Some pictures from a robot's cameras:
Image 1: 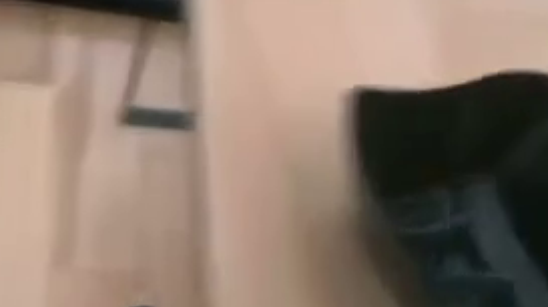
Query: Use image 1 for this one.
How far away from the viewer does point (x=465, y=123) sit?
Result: 7.9 inches
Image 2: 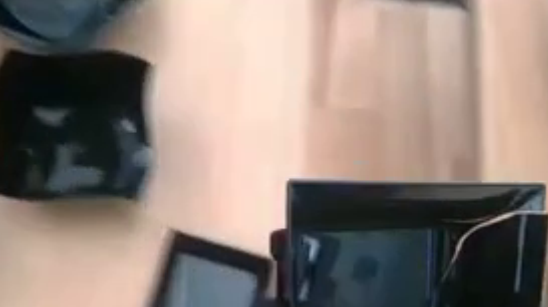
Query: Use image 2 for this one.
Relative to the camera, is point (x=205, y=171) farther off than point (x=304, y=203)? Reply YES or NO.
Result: YES
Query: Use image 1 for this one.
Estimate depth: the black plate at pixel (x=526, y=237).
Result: 8.3 inches
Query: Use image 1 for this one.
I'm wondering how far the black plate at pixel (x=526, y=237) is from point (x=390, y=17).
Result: 3.8 inches
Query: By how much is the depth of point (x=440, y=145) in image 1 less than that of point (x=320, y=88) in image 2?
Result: 8.9 inches
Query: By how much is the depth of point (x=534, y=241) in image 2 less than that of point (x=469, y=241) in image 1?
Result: 3.6 inches
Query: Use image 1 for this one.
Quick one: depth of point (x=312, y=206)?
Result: 7.8 inches
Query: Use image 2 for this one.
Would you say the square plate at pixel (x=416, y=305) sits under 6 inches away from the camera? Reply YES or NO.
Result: YES
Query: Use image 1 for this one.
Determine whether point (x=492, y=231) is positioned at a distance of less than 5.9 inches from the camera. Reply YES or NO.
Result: NO
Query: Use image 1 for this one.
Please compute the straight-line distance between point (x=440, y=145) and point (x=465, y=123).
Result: 0.4 inches
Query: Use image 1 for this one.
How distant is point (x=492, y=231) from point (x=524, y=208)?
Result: 0.5 inches
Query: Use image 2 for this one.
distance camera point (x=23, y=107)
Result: 14.4 inches
